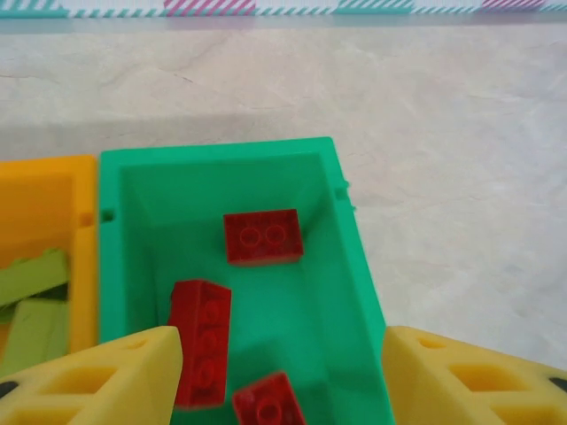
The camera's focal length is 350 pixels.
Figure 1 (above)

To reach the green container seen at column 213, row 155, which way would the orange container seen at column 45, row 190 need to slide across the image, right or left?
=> right
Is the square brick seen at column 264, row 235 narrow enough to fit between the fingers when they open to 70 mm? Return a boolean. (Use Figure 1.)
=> true
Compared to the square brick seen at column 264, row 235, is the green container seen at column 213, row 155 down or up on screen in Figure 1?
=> up
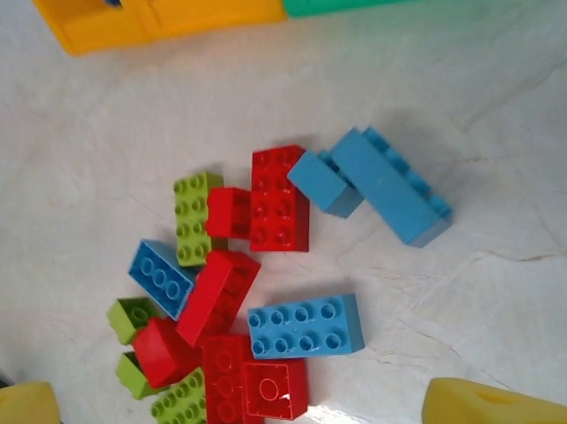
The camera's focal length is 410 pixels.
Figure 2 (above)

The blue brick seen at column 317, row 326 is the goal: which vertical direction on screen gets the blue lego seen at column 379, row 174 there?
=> down
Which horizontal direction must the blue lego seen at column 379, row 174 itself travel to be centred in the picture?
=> left
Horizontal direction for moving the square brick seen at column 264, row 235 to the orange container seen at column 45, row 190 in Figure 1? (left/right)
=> left
